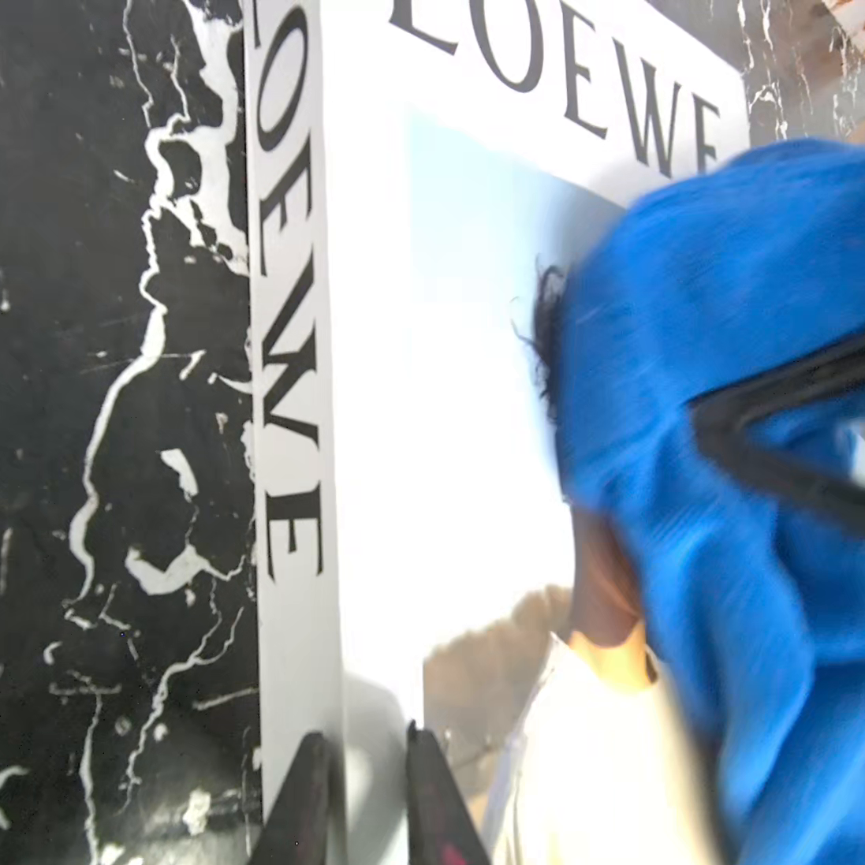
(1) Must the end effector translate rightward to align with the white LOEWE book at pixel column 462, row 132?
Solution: yes
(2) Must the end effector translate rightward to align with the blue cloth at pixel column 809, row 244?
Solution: yes
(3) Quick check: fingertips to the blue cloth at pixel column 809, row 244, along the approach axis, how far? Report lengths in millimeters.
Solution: 70 millimeters
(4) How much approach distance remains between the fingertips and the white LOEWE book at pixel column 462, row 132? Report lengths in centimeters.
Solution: 9.8 centimeters
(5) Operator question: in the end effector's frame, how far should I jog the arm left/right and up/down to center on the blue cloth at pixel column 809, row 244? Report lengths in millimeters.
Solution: right by 103 millimeters, up by 75 millimeters
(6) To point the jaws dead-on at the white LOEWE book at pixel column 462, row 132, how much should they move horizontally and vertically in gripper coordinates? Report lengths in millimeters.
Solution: right by 23 millimeters, up by 98 millimeters
